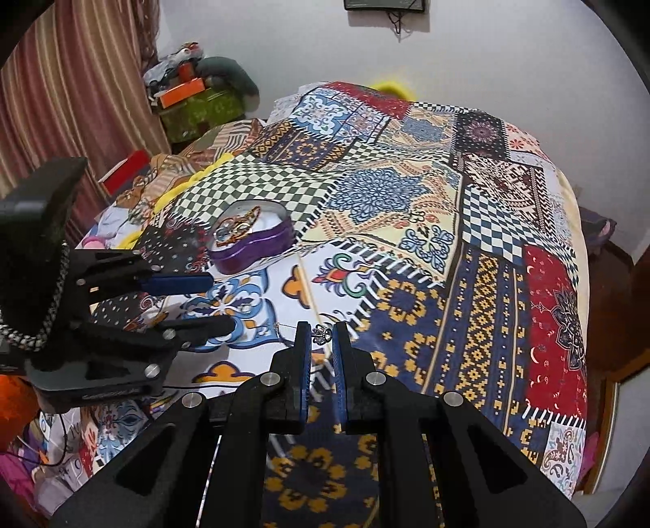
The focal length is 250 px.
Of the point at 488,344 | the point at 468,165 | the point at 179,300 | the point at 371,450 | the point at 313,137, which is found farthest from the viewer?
the point at 313,137

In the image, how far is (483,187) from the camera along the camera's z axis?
32.8 centimetres

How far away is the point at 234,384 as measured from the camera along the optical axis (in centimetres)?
14.4

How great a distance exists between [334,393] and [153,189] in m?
0.935

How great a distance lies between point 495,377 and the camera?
14.1cm

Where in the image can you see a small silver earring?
[322, 333]

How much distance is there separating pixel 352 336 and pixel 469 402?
0.357 ft

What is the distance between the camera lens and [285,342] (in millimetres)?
170

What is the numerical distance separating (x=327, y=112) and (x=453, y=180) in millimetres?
351

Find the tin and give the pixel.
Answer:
(252,240)

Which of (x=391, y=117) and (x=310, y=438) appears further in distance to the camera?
(x=391, y=117)

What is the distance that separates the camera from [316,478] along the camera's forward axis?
0.098 metres

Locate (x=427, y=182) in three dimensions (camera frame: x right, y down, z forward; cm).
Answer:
(14.5, -11.2, 29.3)

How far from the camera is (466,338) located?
0.560 feet

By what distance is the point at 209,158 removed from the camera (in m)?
0.908

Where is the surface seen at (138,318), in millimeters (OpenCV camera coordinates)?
(-199, 56, 226)

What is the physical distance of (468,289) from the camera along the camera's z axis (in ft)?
0.673

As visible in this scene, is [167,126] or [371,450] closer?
[371,450]

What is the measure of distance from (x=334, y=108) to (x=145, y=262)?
1.792ft
